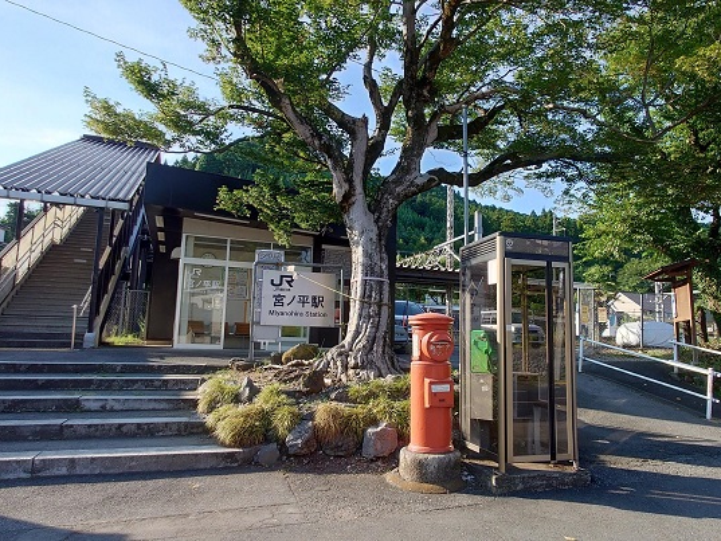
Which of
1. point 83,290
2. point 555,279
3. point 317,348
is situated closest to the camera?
point 555,279

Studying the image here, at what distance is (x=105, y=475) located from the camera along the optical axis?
522 centimetres

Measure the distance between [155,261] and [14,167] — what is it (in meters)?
4.56

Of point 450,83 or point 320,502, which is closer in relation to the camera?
point 320,502

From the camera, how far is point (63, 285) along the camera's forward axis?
46.1ft

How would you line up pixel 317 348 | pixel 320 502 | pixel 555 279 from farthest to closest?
pixel 317 348 → pixel 555 279 → pixel 320 502

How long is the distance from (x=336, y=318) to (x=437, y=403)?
449 centimetres

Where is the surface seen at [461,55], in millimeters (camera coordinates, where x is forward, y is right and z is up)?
(9248, 1855, 3935)

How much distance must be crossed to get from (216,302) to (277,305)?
490cm

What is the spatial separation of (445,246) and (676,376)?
6334 millimetres

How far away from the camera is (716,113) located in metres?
10.7

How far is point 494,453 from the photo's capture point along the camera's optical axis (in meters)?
5.50

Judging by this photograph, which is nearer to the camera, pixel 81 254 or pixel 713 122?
pixel 713 122

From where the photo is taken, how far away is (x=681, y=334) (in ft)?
37.0

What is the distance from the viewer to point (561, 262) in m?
5.55

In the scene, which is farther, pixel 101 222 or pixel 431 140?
pixel 101 222

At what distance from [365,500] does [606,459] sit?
3174 mm

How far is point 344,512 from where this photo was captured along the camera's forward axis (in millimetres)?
4481

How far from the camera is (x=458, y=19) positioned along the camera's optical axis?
323 inches

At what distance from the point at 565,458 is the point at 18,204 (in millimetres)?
12464

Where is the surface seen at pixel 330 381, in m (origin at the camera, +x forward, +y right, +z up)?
(7.42, -0.42, -1.61)

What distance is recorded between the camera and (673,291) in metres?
11.6

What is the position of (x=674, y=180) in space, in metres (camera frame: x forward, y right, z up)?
(9.81, 6.27, 1.79)
